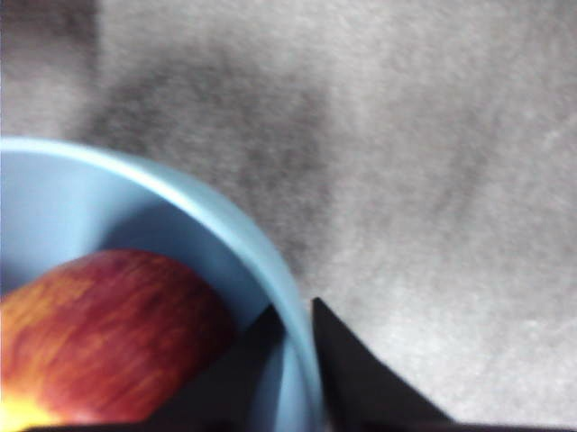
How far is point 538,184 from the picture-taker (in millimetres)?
116

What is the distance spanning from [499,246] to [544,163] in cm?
2.7

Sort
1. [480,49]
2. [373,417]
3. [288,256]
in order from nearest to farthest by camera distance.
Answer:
[373,417] < [480,49] < [288,256]

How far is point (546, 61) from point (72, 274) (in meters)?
0.135

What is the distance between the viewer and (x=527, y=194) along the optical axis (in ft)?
0.386

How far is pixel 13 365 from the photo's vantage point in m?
0.085

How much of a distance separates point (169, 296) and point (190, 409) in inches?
1.56

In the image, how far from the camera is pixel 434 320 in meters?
0.132

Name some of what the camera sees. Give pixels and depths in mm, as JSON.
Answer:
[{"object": "apple", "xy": [108, 332], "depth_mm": 88}]

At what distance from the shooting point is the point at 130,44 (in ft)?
0.421

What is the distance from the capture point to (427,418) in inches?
2.62

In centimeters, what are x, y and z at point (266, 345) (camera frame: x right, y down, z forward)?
(-0.7, 3.0, 9.3)

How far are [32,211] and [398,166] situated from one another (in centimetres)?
11.1

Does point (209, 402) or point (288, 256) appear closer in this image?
point (209, 402)

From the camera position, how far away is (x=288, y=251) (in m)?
0.135

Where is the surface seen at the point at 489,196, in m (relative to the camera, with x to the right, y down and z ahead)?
(0.057, -0.005, 0.120)

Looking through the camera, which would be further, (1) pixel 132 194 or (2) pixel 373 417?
(1) pixel 132 194

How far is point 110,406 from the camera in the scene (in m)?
0.083
